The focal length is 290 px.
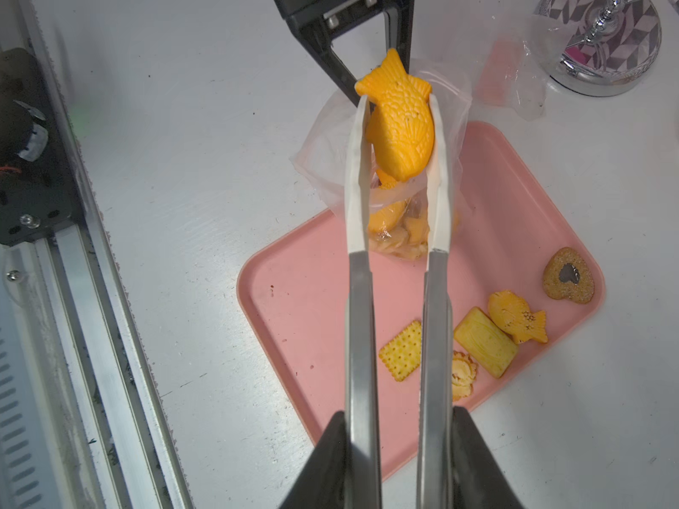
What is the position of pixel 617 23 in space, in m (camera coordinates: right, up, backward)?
(0.370, 0.288, -0.343)

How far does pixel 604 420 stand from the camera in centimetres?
25.1

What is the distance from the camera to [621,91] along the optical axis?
13.72 inches

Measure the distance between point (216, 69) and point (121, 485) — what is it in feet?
1.489

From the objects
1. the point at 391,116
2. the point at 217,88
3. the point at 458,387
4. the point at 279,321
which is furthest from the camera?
the point at 217,88

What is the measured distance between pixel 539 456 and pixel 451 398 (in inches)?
10.82

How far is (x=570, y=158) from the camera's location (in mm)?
347

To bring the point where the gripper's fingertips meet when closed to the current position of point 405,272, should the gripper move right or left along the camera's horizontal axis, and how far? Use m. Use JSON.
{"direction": "right", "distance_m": 0.059}

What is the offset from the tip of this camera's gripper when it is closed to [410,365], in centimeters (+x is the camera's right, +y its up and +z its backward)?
(5.4, -4.8, -17.7)

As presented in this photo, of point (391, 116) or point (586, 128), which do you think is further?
point (586, 128)

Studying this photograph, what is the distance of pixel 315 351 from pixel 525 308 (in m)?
0.219

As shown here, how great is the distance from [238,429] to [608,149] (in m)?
0.546

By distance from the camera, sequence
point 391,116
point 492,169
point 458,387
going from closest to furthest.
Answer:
point 391,116 → point 458,387 → point 492,169

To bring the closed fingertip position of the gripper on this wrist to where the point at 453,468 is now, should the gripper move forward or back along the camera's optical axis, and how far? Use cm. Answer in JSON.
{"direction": "back", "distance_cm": 2.1}

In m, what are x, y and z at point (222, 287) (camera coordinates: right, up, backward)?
(-0.122, -0.034, -0.322)

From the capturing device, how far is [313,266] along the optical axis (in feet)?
1.053

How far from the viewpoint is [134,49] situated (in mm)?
443

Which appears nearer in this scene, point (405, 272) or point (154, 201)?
point (405, 272)

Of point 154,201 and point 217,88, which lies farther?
point 217,88

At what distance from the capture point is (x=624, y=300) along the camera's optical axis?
28.9 cm

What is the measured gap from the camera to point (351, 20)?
0.187 meters

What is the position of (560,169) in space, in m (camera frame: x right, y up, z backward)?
(0.292, 0.104, -0.344)

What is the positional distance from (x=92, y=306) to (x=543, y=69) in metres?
0.622

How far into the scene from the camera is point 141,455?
277 millimetres

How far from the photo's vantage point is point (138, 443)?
0.920 ft

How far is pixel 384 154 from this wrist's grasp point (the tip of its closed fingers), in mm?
114

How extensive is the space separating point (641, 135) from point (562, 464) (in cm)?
41.6
